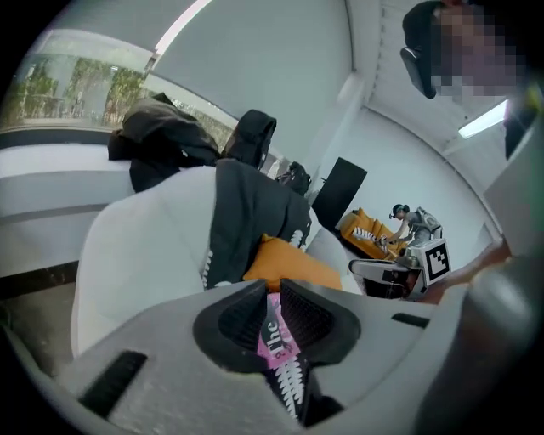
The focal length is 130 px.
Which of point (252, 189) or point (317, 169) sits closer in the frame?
point (252, 189)

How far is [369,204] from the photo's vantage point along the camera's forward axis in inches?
83.71

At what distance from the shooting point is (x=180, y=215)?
0.804ft

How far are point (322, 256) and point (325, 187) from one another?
1.31 meters

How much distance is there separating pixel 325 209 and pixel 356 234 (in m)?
0.61

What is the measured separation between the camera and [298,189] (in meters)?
1.45

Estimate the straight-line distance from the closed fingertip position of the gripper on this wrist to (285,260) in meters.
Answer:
0.26

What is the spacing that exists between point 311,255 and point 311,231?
0.11 metres

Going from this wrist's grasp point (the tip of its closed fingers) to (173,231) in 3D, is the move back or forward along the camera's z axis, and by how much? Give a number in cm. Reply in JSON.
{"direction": "forward", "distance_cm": 11.6}

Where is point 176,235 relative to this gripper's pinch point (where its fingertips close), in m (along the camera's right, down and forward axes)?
(-0.207, -0.014, 0.119)

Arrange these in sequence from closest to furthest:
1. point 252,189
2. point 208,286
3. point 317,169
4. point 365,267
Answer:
point 365,267 < point 208,286 < point 252,189 < point 317,169

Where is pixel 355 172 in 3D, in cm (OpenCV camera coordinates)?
(99.3, -52.5, 133.1)

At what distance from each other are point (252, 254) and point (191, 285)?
211mm

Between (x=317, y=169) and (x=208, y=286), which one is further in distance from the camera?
(x=317, y=169)

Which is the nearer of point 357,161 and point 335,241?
point 335,241

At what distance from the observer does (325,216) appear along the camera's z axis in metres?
1.69

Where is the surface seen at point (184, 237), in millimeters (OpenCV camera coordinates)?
(-192, 45, 246)

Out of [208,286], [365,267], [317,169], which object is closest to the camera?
[365,267]

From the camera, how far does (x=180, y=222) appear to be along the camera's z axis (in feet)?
0.80

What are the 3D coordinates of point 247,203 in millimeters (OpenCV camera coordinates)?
(-72, -39, 371)

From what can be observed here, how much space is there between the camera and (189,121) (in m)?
0.33

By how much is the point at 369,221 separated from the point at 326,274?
2.19 metres

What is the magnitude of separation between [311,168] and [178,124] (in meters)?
1.66

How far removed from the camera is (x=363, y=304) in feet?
0.19

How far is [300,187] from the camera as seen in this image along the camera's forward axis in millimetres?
1458

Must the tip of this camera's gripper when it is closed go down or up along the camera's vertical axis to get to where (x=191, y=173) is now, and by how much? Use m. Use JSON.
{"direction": "up", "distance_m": 0.167}

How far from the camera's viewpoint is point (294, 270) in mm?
346
